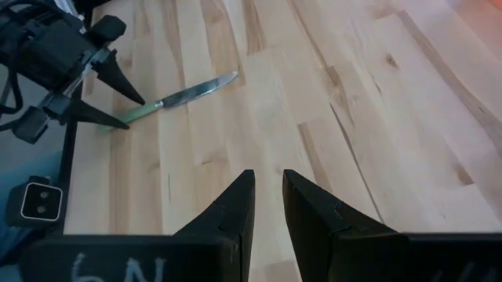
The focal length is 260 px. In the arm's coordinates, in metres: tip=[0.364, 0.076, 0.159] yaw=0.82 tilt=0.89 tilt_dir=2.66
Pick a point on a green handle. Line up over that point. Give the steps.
Green handle: pixel (137, 114)
Spot straight below the gripper: (312, 234)
Gap right in the picture ~ -0.225 m
Gap up in the picture ~ 0.169 m
Picture right, in the arm's axes = (cos(yaw), sin(yaw)) = (cos(0.82), sin(0.82)) = (0.682, 0.731)
Picture up, in the arm's axes = (-sin(yaw), cos(yaw)) = (-0.731, 0.682)
Move = gap right * picture right + gap up * picture up = -0.225 * (0.682, 0.731) + 0.169 * (-0.731, 0.682) = (-0.277, -0.049) m
Target = tip + move = (0.364, 0.076) + (-0.277, -0.049) = (0.087, 0.027) m
Length of the move = sqrt((-0.277)**2 + (-0.049)**2) = 0.281 m
Lined up before the move (within 0.02 m)? 0.281 >= 0.02, so no
